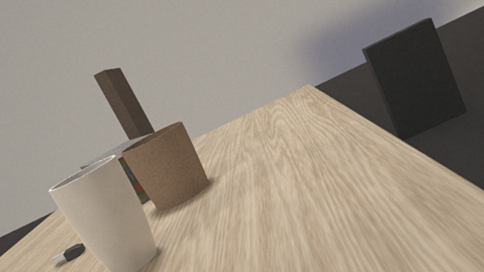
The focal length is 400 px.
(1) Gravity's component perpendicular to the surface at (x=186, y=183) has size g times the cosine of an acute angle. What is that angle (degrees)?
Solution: 85 degrees
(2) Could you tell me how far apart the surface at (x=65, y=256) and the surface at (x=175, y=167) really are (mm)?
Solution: 156 mm
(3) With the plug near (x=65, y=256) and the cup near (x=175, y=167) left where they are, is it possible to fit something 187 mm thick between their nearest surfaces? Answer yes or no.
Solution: No
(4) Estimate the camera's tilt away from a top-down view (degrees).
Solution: 79 degrees
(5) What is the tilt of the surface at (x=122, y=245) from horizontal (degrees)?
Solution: 82 degrees
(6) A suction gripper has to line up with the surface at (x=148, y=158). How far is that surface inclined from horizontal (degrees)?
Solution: 88 degrees
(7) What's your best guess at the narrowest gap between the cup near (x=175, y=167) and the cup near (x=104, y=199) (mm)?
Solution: 74 mm
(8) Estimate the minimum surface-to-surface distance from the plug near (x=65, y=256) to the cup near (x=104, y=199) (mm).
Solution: 107 mm
